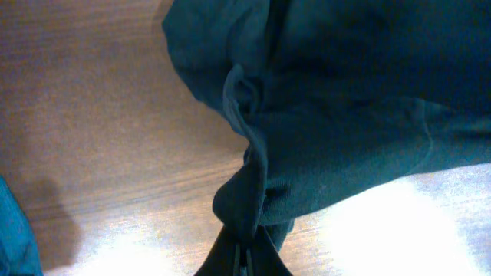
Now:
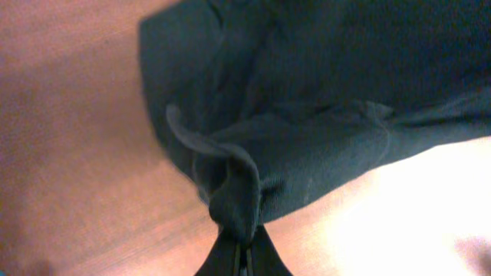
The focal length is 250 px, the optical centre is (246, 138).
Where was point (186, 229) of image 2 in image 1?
[210, 183]
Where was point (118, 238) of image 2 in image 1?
[133, 175]
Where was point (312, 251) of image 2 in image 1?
[344, 241]
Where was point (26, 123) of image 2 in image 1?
[46, 14]
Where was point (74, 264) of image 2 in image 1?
[81, 192]
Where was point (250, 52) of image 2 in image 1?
out of view
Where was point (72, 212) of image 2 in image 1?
[86, 134]
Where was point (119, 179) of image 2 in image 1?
[145, 108]
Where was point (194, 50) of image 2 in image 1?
out of view
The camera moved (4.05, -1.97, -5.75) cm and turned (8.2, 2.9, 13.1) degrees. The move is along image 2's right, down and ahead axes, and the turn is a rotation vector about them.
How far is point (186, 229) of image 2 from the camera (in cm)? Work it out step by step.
Match in image 1: (210, 183)
Lens distortion: small
With the camera's turn undone = (210, 183) rotated by (-8.2, -2.9, -13.1) degrees = (211, 230)
Disparity in x = 211 - 186 = 25 px
Pixels from centre = 211 - 246 = -35 px
Depth = (focal length × move right - pixels from centre × move ahead) / disparity = (250 × 4.05 - (-35) × (-5.75)) / 25 = (1012.5 - 201.25) / 25 = 811.25 / 25 = 32.5 cm
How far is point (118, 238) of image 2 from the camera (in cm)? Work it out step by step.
Match in image 1: (133, 175)
Lens distortion: small
With the camera's turn undone = (133, 175) rotated by (-8.2, -2.9, -13.1) degrees = (129, 242)
Disparity in x = 129 - 118 = 11 px
Pixels from centre = 129 - 246 = -117 px
Depth = (focal length × move right - pixels from centre × move ahead) / disparity = (250 × 4.05 - (-117) × (-5.75)) / 11 = (1012.5 - 672.75) / 11 = 339.75 / 11 = 30.9 cm
